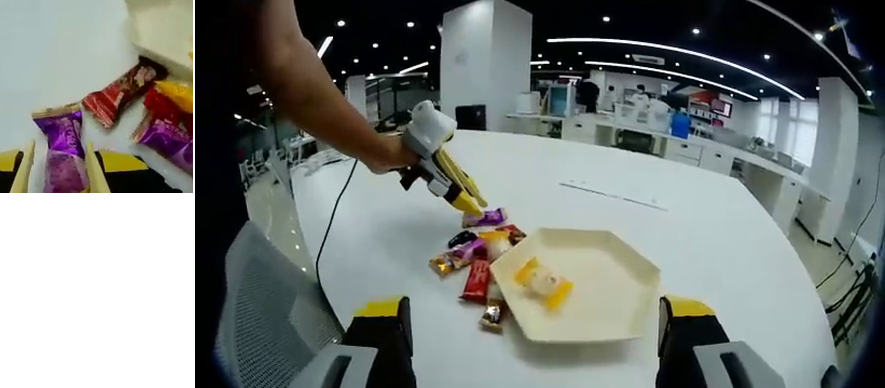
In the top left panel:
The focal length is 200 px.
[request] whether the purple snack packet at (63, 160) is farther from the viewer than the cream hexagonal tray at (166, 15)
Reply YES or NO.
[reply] NO
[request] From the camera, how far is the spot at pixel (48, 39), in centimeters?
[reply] Roughly 24.3 centimeters.
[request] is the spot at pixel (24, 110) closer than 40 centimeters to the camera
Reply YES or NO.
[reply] YES
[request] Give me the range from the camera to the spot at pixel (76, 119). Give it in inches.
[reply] Around 6.5 inches.
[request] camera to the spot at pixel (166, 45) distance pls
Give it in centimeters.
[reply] Estimated at 24.4 centimeters.
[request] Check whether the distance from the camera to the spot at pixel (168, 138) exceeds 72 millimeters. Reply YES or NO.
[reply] YES
